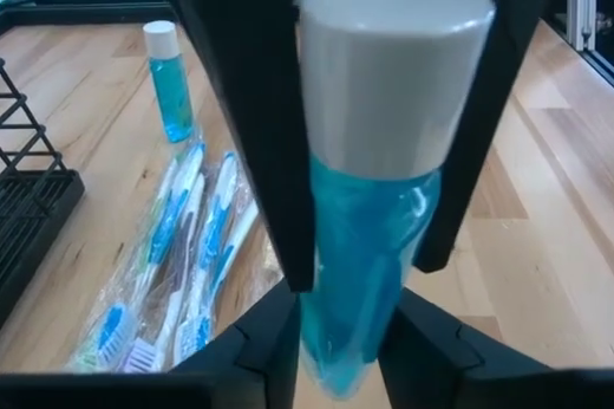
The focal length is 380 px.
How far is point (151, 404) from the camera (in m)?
0.035
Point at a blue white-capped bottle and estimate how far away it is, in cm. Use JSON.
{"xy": [390, 53], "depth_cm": 3.8}
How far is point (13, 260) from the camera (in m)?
0.228
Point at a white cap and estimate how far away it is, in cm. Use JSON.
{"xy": [159, 30], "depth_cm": 27.0}
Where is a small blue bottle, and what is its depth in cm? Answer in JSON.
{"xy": [167, 66], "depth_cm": 28.4}
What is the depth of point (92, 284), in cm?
23.0
